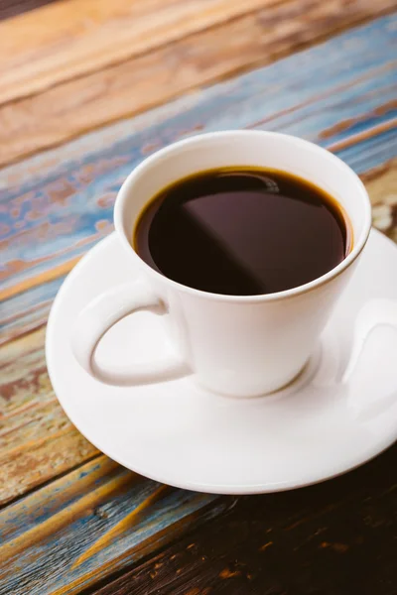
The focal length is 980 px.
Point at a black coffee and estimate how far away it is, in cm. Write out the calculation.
Position in the image: (242, 232)
Edges: (135, 232), (349, 234)
Apparent span = sqrt((349 - 135)^2 + (234 - 232)^2) = 214 px
Real span: about 7.6 cm
Distance from the camera = focal length * real span / apparent span = 980 * 7.6 / 214 = 34.8 cm
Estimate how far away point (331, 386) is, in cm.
34.0
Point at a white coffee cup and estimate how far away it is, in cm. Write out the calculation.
Position in the image: (224, 320)
Edges: (153, 380), (314, 145)
Apparent span = sqrt((314 - 153)^2 + (380 - 145)^2) = 285 px
Real span: about 9.3 cm
Distance from the camera = focal length * real span / apparent span = 980 * 9.3 / 285 = 32.0 cm
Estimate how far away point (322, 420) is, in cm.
32.8
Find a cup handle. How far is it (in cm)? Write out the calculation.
Position in the image: (106, 320)
Edges: (95, 297), (153, 382)
Apparent span = sqrt((153 - 95)^2 + (382 - 297)^2) = 103 px
Real span: about 3.2 cm
Distance from the camera = focal length * real span / apparent span = 980 * 3.2 / 103 = 30.4 cm
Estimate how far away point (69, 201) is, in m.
0.426
